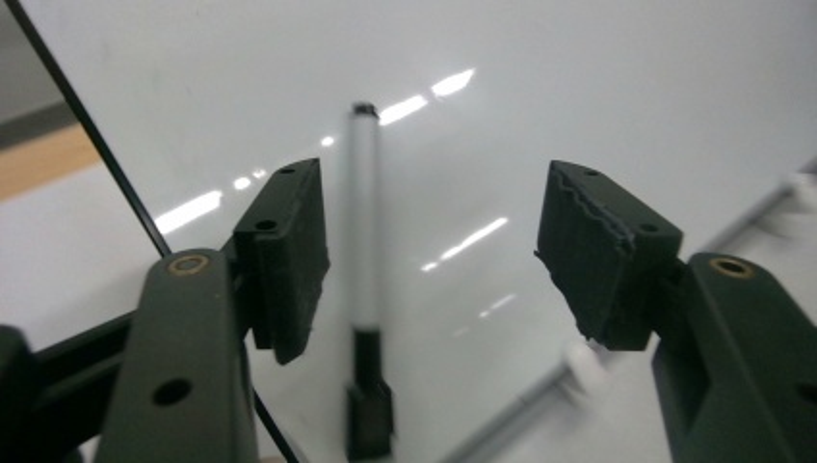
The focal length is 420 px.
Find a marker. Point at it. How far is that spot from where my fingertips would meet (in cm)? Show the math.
Where the fingertips would meet: at (427, 213), depth ≈ 10.8 cm
Marker: at (370, 411), depth ≈ 14.6 cm
Forward = object depth - fingertip depth = 14.6 - 10.8 = 3.8 cm
Right of the fingertips ≈ -1.8 cm
Down from the fingertips ≈ 6.8 cm
Distance = √(forward² + right² + down²) = √(3.8² + (-1.8)² + 6.8²) = 8.0 cm
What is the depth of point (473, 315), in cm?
16.2
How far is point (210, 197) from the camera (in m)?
0.13
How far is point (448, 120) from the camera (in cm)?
16.0
